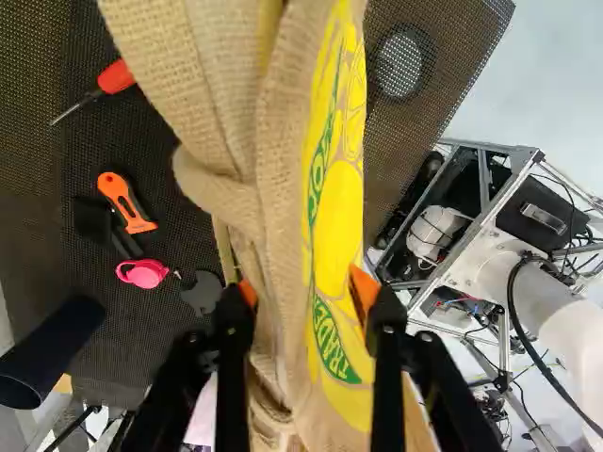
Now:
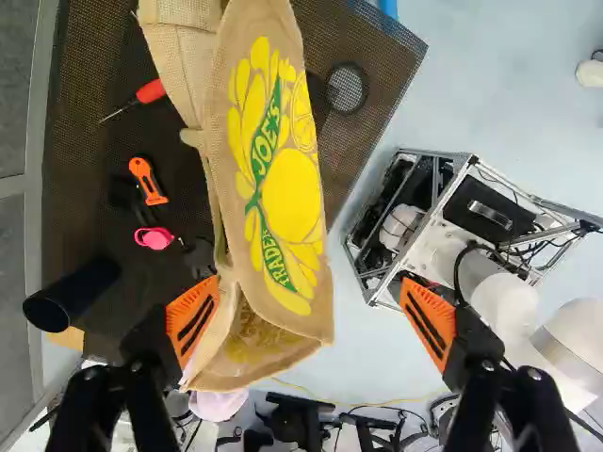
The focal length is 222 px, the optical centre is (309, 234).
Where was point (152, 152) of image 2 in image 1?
[126, 160]
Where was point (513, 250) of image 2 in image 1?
[563, 256]
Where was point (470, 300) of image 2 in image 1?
[536, 332]
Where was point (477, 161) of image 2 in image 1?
[542, 158]
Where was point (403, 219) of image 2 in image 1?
[438, 224]
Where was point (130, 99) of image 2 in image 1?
[88, 89]
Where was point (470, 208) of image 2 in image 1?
[523, 212]
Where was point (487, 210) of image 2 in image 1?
[541, 213]
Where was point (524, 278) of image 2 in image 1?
[569, 286]
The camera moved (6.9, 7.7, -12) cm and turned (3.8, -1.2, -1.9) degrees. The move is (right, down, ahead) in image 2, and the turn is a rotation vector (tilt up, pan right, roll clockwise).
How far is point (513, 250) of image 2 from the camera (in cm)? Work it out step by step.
Same point in image 1: (563, 256)
Lens distortion: too large to triangulate
Depth ≈ 69.8 cm
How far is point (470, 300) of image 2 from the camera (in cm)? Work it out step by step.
Same point in image 1: (536, 332)
Lens distortion: too large to triangulate
Depth ≈ 53.2 cm
